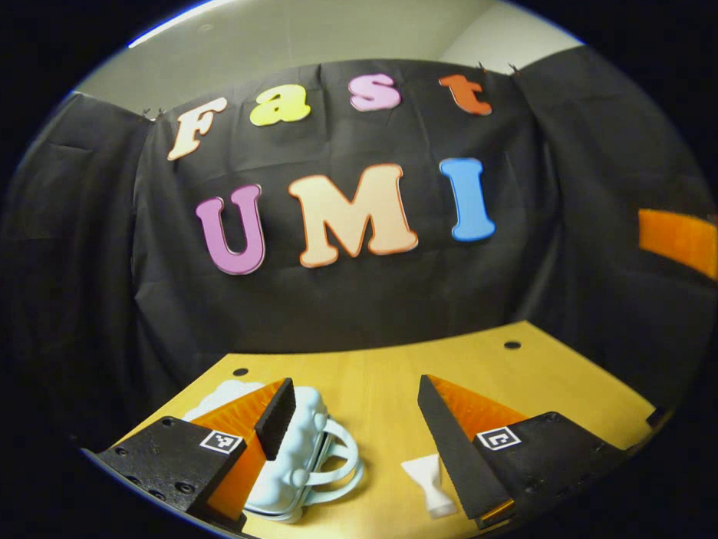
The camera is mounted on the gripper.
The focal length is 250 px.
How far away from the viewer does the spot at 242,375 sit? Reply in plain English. 557mm.
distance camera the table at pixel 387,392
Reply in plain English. That's 455mm.
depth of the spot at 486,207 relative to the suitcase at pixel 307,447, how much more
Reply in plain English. I'd say 424mm.
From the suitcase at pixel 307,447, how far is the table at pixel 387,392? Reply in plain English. About 257mm apart.
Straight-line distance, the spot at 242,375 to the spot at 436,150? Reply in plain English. Close to 935mm.
